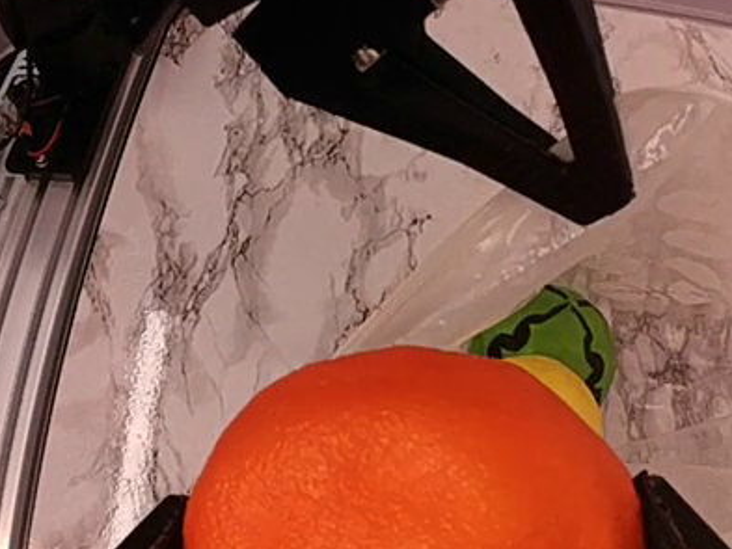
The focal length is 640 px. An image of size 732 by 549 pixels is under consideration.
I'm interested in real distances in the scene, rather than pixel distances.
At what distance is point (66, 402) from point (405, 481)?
347mm

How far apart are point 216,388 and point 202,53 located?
28.2cm

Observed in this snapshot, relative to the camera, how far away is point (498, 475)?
0.073 m

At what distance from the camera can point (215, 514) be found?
77 millimetres

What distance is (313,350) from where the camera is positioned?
382mm

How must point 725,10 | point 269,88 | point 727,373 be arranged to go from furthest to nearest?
point 725,10 → point 269,88 → point 727,373

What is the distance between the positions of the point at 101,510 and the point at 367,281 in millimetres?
214

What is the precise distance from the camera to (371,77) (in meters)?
0.126

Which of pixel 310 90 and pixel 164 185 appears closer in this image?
pixel 310 90

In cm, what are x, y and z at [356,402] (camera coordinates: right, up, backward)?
(-0.1, -1.6, -7.9)

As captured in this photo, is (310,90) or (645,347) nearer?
(310,90)

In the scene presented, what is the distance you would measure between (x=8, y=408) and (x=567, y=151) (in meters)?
0.366

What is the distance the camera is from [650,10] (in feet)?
1.792

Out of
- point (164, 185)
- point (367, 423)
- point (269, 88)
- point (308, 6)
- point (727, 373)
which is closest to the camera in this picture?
point (367, 423)

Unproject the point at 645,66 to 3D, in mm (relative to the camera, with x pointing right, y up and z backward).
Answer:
(246, 180, -505)

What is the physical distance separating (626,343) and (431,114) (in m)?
0.310

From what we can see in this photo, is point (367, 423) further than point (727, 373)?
No

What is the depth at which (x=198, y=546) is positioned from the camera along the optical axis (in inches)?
3.08

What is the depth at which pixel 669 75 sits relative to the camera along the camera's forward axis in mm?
502

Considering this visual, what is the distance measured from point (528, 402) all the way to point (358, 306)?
31.2 cm

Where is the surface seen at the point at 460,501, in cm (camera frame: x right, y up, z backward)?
(1.1, -2.6, -7.0)

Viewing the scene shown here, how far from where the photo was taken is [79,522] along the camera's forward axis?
0.327m

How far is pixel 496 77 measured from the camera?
49.1 centimetres
